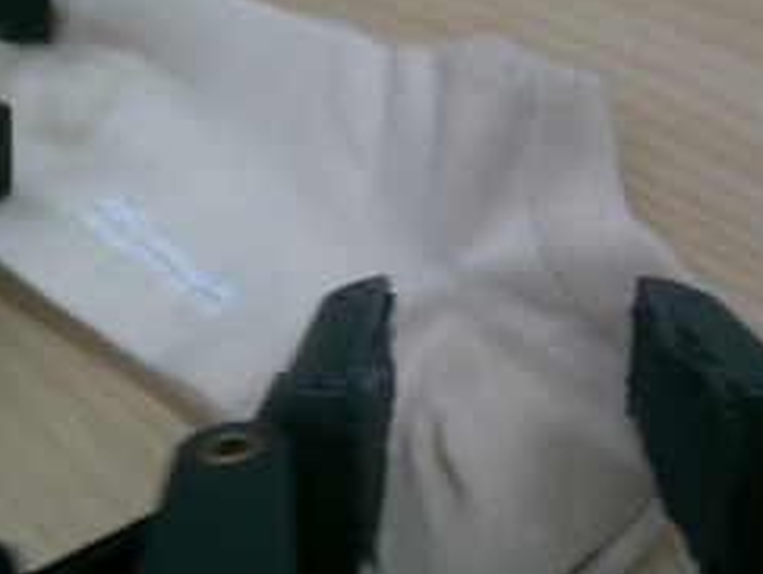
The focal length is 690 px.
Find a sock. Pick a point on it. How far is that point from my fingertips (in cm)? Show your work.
Where the fingertips would meet: pixel (513, 335), depth ~ 11.2 cm
Sock: pixel (266, 159), depth ~ 14.1 cm
Ahead = object depth - fingertip depth = 14.1 - 11.2 = 2.9 cm
Right of the fingertips ~ -4.8 cm
Down from the fingertips ~ -3.5 cm
Total distance = sqrt(ahead**2 + right**2 + down**2) = sqrt(2.9**2 + (-4.8)**2 + (-3.5)**2) = 6.6 cm
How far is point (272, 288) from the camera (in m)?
0.117
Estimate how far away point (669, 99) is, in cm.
14.8
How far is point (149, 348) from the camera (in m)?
0.118
